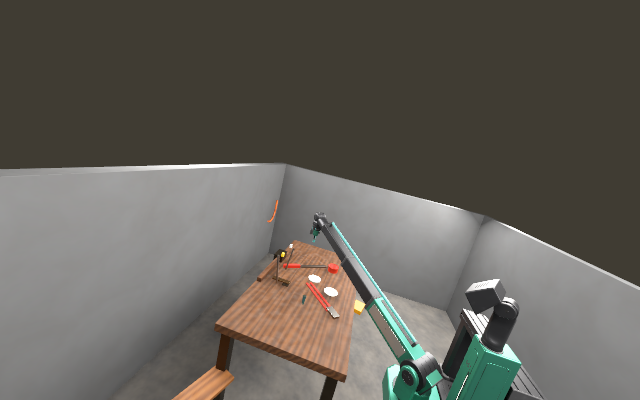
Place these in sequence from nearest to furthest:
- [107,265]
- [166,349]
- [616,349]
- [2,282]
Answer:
1. [2,282]
2. [107,265]
3. [616,349]
4. [166,349]

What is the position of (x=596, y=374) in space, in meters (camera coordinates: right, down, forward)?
(1.668, 1.052, 1.405)

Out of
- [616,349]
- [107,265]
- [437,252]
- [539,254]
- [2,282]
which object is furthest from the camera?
[437,252]

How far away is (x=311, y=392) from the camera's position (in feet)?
6.036

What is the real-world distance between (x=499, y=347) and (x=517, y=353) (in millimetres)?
1886

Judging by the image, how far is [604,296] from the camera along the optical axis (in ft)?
4.844

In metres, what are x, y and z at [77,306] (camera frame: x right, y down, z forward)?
(-1.214, 0.533, 1.167)

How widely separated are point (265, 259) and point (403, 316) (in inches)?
83.54

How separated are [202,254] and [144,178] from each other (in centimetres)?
96.4

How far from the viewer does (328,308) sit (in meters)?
1.590

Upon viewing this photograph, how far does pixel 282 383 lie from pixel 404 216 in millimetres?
2425

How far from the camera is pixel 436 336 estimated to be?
2.831 meters

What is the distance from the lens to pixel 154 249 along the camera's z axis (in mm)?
1541

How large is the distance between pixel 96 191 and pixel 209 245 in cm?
113.5

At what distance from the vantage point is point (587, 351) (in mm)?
1486

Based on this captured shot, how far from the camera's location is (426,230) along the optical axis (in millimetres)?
3282

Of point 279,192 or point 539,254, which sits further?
point 279,192

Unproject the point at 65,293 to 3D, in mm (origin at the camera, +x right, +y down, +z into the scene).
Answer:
(-1200, 441, 1099)

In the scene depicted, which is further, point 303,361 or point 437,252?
point 437,252

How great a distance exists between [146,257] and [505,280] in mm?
3169

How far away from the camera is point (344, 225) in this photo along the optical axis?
138.49 inches

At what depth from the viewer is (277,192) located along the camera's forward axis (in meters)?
3.512
